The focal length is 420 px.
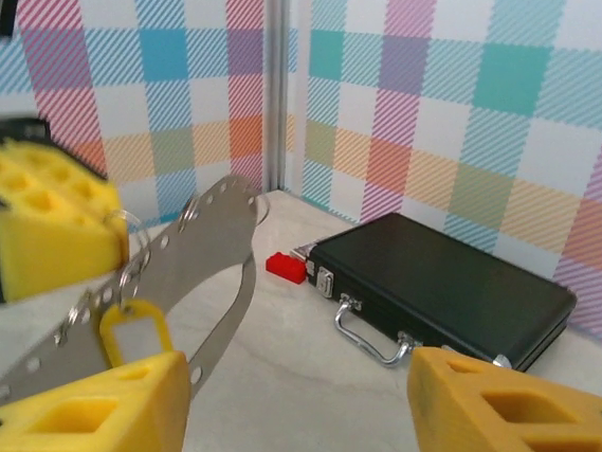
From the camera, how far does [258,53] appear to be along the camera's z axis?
2.785ft

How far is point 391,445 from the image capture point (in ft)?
1.31

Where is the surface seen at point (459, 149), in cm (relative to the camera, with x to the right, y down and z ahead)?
(24.7, -11.9, 65.0)

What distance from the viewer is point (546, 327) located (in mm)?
469

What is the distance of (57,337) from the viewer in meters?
0.13

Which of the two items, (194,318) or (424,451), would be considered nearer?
(424,451)

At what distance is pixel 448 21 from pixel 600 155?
27.8 cm

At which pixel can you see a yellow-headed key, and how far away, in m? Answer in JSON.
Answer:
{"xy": [131, 306], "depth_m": 0.148}

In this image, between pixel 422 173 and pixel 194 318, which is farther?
pixel 422 173

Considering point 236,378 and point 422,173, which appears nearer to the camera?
point 236,378

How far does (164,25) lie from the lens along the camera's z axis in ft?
2.29

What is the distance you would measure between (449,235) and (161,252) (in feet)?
1.85

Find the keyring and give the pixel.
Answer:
[216, 238]

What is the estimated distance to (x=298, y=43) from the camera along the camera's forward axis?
833 mm

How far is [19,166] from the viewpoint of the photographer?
149 millimetres

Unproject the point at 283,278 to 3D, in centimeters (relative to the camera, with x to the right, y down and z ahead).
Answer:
(-2.8, 8.0, 63.6)

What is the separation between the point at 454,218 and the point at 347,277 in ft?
0.82

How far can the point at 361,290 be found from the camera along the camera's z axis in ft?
1.75

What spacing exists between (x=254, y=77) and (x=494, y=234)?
557 millimetres
